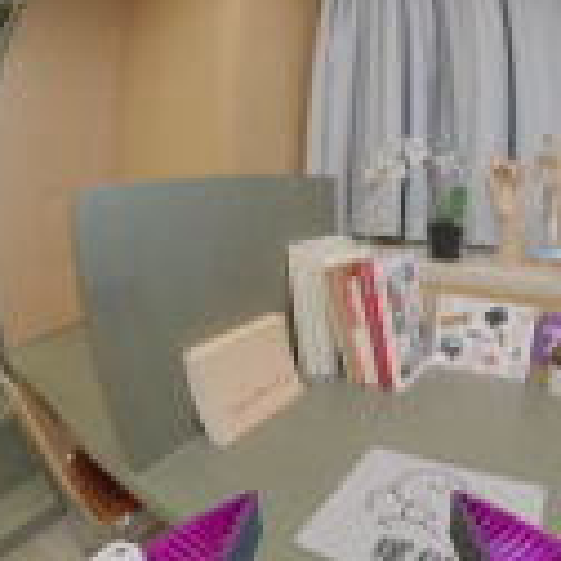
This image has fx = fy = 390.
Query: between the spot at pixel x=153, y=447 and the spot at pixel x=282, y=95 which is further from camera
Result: the spot at pixel x=282, y=95
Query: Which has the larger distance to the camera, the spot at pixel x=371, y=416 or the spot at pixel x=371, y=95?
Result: the spot at pixel x=371, y=95
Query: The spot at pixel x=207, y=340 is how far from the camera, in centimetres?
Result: 59.7 cm
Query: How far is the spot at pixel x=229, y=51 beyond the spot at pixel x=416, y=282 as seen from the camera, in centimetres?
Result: 26.4 cm
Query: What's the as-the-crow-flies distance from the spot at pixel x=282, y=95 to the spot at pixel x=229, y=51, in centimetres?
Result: 25.0 cm
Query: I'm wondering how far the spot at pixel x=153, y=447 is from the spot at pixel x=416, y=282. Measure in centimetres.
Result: 58.5 cm
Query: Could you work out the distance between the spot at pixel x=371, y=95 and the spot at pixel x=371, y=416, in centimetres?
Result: 93.0 cm
